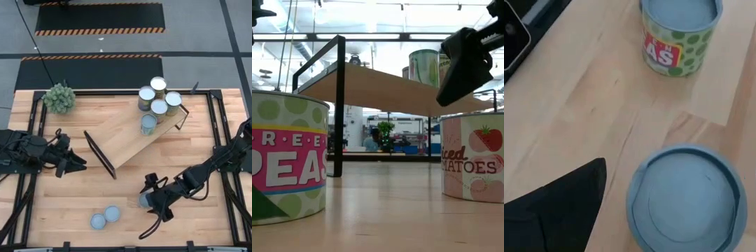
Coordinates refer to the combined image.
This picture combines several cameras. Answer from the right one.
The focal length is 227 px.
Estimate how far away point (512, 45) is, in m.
0.190
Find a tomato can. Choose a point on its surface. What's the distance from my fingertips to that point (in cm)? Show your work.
Where the fingertips would meet: at (686, 165), depth: about 10.9 cm
Tomato can: at (685, 197), depth: about 13.0 cm
Forward = object depth - fingertip depth = 13.0 - 10.9 = 2.1 cm
Right of the fingertips: about 0.2 cm
Down from the fingertips: about 2.2 cm
Total distance = sqrt(forward^2 + right^2 + down^2) = sqrt(2.1^2 + 0.2^2 + 2.2^2) = 3.0 cm
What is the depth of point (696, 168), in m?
0.134
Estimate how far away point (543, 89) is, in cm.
20.4
